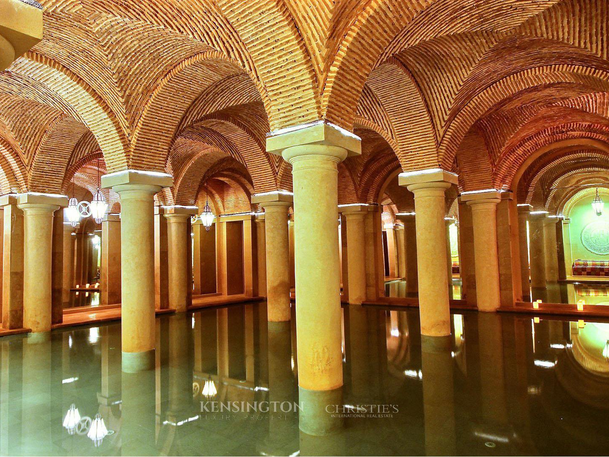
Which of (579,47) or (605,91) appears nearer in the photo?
(579,47)

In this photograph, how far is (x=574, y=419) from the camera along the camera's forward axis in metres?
4.32

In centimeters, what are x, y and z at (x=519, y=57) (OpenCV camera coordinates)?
(397, -316, 805)

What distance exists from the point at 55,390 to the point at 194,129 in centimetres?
797

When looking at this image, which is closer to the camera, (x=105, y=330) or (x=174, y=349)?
(x=174, y=349)

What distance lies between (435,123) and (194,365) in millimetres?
6308

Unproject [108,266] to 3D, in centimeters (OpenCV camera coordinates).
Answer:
(-713, 137, 1564)

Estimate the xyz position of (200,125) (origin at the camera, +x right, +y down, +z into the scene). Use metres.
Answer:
(-2.79, -2.77, 11.57)

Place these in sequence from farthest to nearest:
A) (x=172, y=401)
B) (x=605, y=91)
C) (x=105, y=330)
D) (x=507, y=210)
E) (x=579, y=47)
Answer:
(x=507, y=210), (x=105, y=330), (x=605, y=91), (x=579, y=47), (x=172, y=401)

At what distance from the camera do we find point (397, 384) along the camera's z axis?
556 cm

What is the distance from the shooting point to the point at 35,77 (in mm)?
7220

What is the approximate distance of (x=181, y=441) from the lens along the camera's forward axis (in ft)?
12.8

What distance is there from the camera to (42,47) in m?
6.60

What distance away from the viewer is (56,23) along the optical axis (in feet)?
20.0

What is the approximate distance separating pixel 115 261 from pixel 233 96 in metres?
9.38

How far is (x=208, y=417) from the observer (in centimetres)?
451

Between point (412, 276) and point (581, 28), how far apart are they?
1140 cm

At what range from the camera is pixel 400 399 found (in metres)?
4.97

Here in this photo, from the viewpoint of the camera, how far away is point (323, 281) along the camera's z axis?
5018mm

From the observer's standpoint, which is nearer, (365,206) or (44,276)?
(44,276)

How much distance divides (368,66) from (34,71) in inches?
214

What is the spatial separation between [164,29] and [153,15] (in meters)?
0.27

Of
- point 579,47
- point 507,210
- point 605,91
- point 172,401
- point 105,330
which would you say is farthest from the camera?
point 507,210
